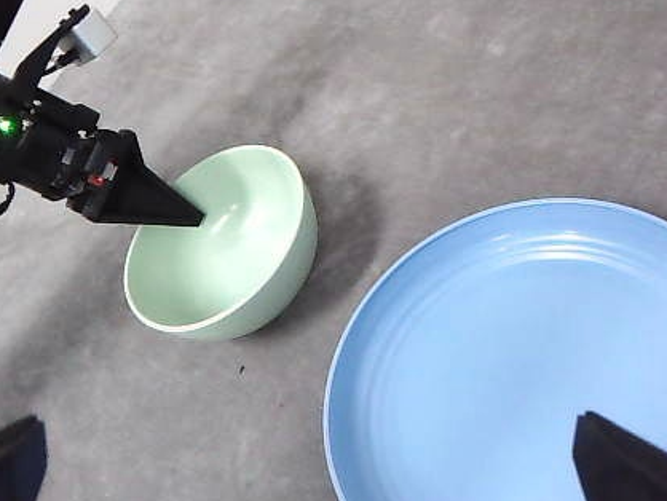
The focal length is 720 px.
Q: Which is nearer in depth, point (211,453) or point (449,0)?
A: point (211,453)
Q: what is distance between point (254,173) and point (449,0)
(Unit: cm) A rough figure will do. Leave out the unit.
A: 19
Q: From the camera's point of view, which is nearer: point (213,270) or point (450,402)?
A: point (450,402)
